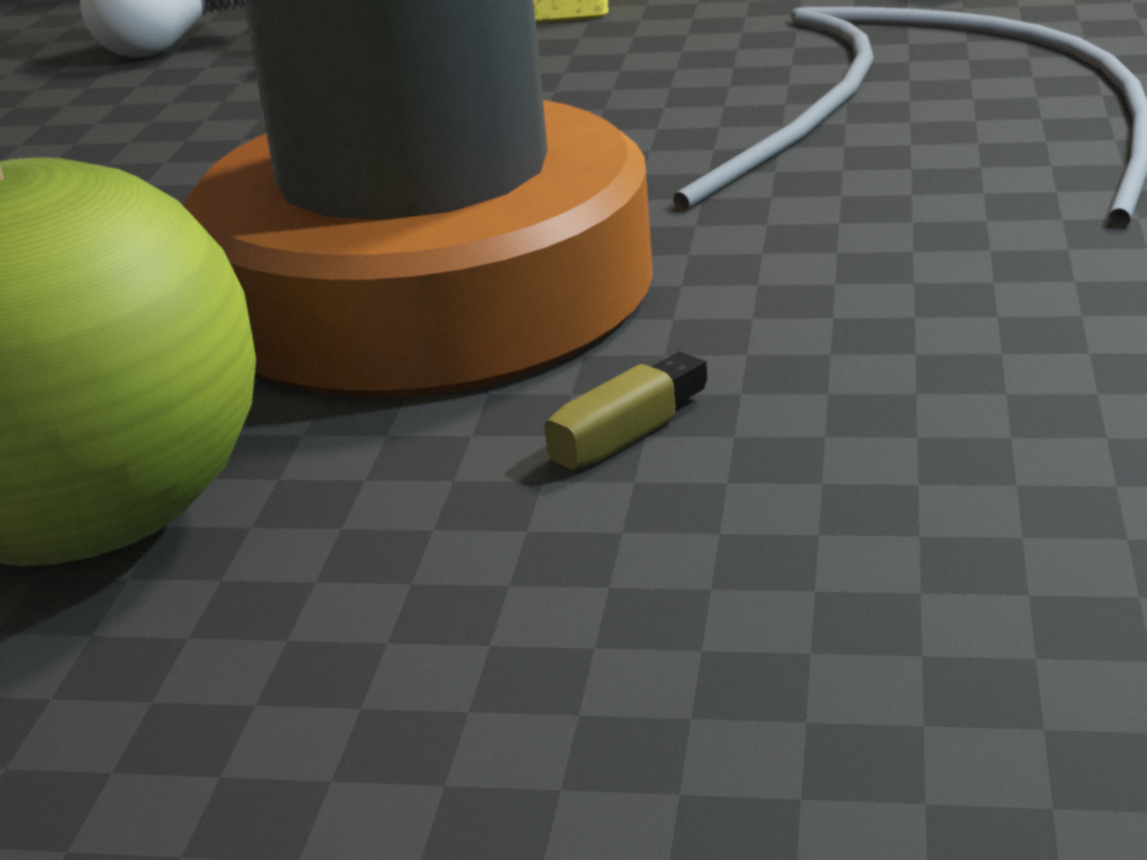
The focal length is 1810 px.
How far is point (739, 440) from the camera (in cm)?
37.6
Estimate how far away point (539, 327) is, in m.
0.402
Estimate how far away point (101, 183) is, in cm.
33.4
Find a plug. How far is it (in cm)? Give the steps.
Pixel: (622, 410)
Edges: (611, 379), (642, 436)
Size in the image = √((642 − 611)² + (436 − 379)²) = 65 px
Actual size ≈ 1.3 cm
Depth = focal length × actual size / size in the image = 1810 × 1.3 / 65 = 36.2 cm
